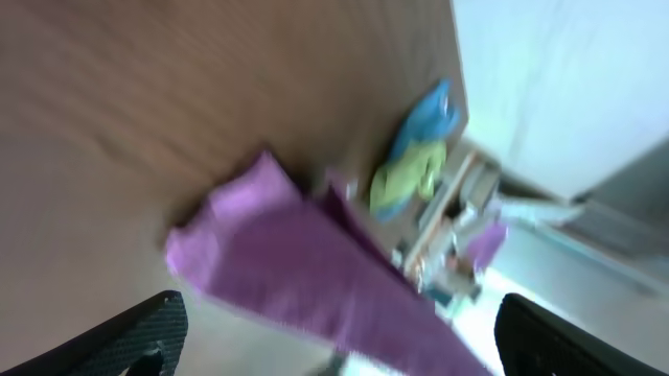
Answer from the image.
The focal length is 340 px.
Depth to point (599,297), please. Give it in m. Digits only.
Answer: 2.394
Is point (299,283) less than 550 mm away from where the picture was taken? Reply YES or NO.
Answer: YES
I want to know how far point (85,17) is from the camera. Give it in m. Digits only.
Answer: 0.163
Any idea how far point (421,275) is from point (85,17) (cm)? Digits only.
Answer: 147.9
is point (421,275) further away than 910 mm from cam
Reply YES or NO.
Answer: YES
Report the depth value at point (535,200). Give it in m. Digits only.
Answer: 1.386
